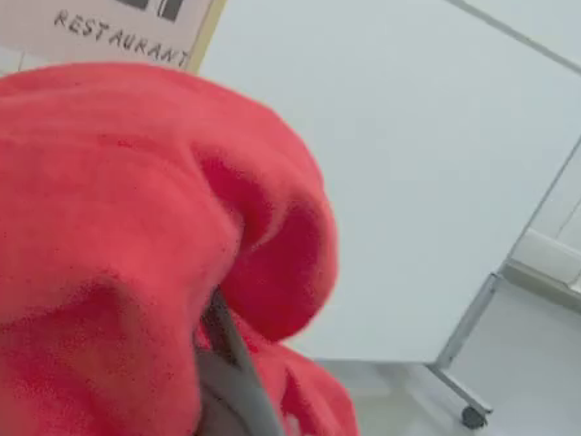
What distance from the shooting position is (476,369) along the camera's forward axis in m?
2.252

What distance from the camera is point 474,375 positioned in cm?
220.2

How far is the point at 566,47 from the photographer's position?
1539 mm

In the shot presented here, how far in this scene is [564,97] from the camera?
1626 millimetres

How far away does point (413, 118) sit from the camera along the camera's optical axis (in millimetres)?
1348

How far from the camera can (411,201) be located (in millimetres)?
1477

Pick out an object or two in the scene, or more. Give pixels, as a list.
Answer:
- garment (64, 214)

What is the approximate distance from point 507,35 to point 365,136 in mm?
363

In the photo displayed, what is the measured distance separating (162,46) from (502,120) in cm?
97.9

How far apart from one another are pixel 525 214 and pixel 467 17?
63.7cm

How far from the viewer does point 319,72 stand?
1.152 meters

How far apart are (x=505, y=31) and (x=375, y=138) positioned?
0.337 metres

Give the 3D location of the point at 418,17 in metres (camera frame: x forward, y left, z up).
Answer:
(1.227, -0.216, 0.358)

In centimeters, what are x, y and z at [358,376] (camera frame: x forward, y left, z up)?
(184.7, -17.7, -43.8)

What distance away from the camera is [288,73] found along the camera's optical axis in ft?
3.641
